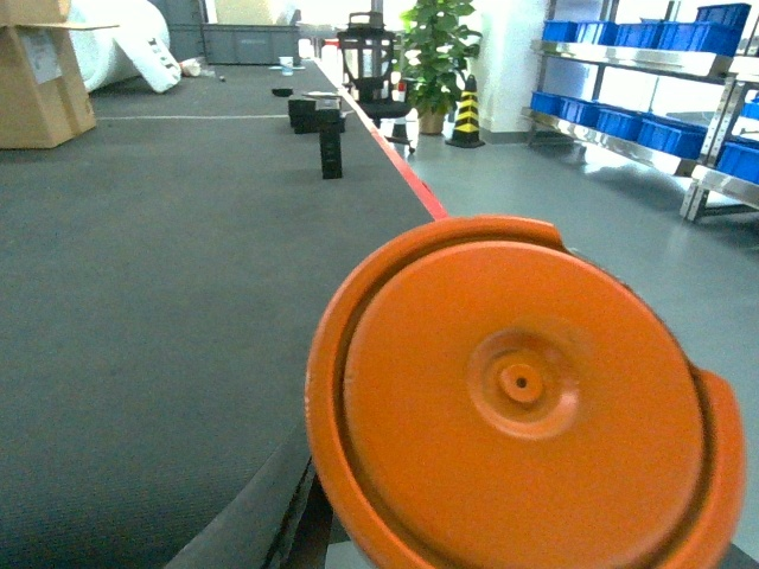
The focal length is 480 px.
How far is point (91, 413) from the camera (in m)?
0.391
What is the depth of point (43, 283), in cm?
57.0
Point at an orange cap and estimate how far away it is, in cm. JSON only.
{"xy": [506, 414], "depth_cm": 7.2}
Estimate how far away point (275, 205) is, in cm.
81.9
